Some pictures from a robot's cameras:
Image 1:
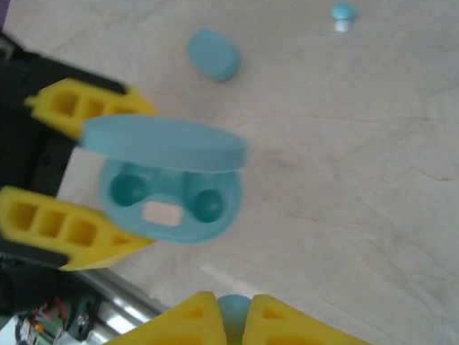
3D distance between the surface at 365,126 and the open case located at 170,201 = 24.4 centimeters
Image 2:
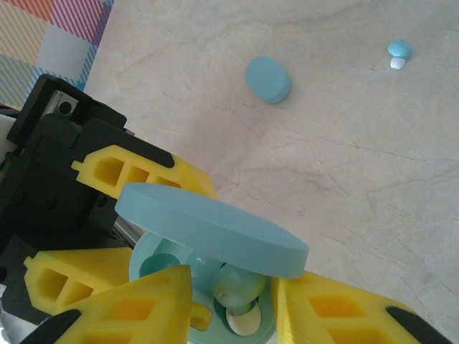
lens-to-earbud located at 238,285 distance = 8.3 centimeters
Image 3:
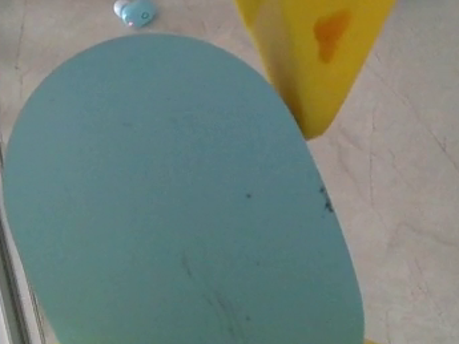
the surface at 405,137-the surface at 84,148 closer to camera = the surface at 84,148
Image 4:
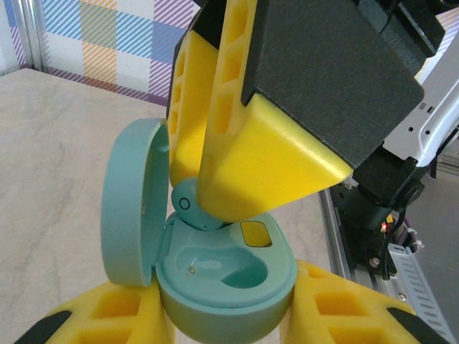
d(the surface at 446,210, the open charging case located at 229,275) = 67.6 centimeters
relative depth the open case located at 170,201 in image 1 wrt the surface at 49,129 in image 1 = -4.0 centimeters
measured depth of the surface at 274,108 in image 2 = 34.4 centimeters
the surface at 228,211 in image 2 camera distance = 8.3 centimeters
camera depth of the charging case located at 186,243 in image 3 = 6.5 centimeters
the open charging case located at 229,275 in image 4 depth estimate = 7.6 centimeters
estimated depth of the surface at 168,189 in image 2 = 8.5 centimeters
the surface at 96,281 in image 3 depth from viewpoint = 6.6 centimeters
